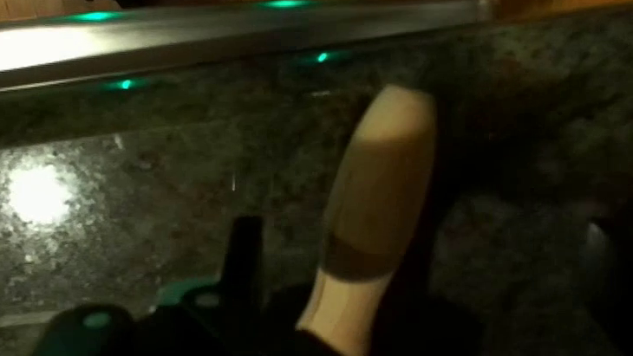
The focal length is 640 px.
### Distance, the rolling pin seen at 383,186 to the spot at 556,286? Roughly is fine.
8 cm

### Distance, the spot at 591,62 to the spot at 179,119? Roughly is fine.
12 cm

### Distance, the spot at 293,131 to the spot at 563,341? Roughly is fine.
11 cm

### Distance, the spot at 15,281 to the spot at 518,100? Roughly is fine.
17 cm

### the depth at the rolling pin seen at 383,186? Roughly is fine.
17 cm

### What depth would a depth sensor at the camera report for the spot at 15,281? Roughly is fine.
21 cm

### Where along the depth axis is the spot at 556,286, counting from the camera? Roughly is fine.
20 cm

### Depth estimate for the spot at 293,131, please. Roughly is fine.
20 cm

